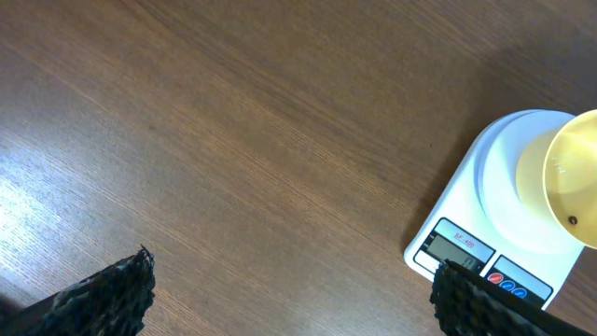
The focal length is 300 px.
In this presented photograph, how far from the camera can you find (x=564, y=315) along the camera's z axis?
0.333 meters

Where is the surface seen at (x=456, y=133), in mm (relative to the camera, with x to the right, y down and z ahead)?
(175, -39, 335)

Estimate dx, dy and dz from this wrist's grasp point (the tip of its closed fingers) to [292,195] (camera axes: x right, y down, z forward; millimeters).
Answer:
(-6, -5, 226)

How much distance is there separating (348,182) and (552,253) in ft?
0.719

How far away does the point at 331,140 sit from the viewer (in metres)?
0.326

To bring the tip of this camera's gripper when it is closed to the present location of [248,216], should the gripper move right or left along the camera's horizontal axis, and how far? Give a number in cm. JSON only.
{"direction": "left", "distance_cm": 5.2}

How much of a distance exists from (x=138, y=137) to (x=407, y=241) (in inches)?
12.04

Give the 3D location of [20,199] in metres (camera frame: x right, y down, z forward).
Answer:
(-0.284, 0.031, 0.306)

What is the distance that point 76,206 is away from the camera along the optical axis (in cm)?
30.8

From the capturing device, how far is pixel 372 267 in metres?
0.323

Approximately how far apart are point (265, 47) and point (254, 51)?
1.3 centimetres

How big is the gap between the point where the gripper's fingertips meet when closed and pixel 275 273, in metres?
0.236

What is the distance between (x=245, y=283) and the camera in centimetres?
31.5

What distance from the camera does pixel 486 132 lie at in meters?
0.315

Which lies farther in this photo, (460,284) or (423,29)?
(423,29)

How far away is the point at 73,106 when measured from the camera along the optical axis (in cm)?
31.2

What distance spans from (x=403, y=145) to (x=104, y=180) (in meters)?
0.318

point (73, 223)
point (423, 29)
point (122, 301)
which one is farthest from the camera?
point (423, 29)

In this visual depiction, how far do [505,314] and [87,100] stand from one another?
1.241 feet

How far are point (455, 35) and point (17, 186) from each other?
49.6 centimetres

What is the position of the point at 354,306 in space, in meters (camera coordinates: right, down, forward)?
(0.058, 0.147, 0.321)

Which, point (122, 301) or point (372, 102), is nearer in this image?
point (122, 301)

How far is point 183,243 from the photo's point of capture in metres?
0.313

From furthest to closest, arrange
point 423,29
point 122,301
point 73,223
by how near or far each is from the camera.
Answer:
point 423,29
point 73,223
point 122,301

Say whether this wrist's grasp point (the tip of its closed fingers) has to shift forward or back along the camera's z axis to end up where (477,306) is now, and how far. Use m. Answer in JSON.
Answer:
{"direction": "back", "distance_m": 0.017}

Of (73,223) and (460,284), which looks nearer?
(460,284)

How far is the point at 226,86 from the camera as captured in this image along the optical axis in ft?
1.057
